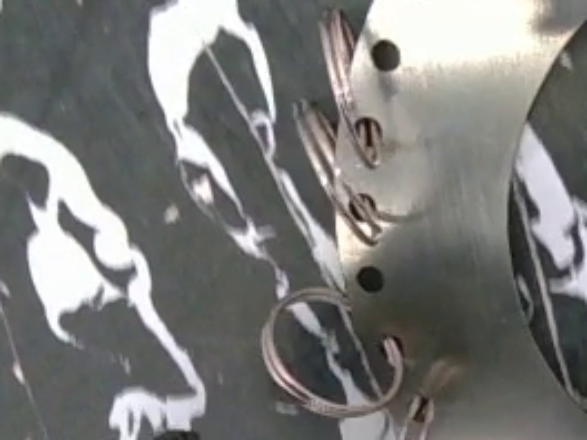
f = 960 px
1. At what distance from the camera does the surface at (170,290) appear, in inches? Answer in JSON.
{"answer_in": 6.5}
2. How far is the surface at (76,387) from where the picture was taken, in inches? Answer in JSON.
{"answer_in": 7.0}
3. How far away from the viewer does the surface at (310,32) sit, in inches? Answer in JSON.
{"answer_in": 5.8}
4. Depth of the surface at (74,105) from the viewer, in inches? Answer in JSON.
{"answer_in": 6.5}
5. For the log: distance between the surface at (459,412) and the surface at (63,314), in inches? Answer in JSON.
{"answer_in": 2.7}
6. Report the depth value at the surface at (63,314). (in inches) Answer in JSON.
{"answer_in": 6.9}
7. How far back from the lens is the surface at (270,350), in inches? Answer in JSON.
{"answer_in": 6.4}
